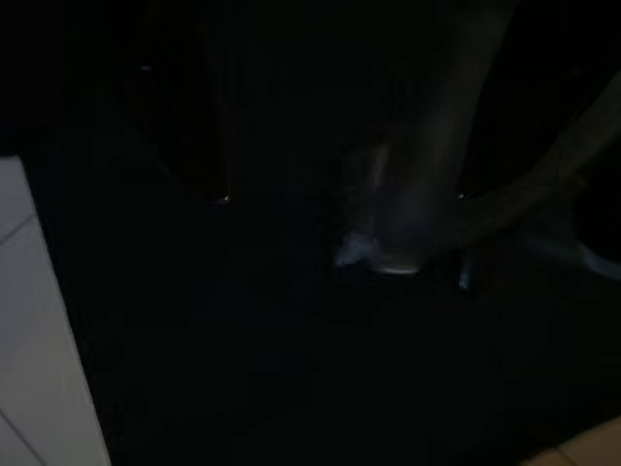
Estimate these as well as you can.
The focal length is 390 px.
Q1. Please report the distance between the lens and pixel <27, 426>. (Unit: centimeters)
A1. About 62.7 cm

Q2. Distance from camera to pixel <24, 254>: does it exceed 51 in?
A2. No

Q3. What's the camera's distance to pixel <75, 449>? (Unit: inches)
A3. About 24.5 in

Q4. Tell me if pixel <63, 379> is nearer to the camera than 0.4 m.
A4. No

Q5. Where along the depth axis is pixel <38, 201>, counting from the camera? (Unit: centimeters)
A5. About 65.6 cm

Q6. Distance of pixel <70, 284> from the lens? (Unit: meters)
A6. About 0.649 m

